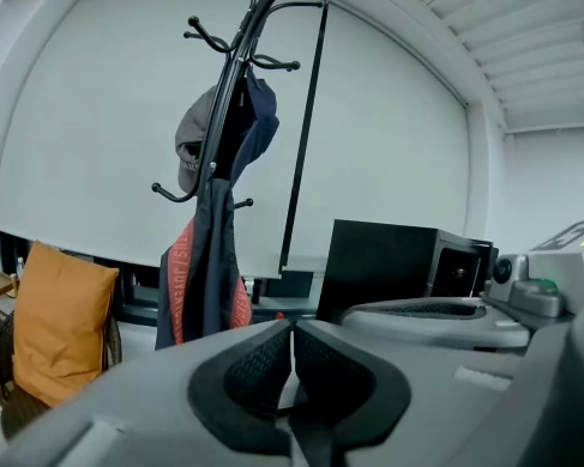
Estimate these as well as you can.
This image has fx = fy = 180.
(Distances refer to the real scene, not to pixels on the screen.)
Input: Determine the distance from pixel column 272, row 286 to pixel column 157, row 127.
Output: ~1.185m
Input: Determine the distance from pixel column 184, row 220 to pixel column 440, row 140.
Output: ~1.754m
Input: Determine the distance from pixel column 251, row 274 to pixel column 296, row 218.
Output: ~0.314m
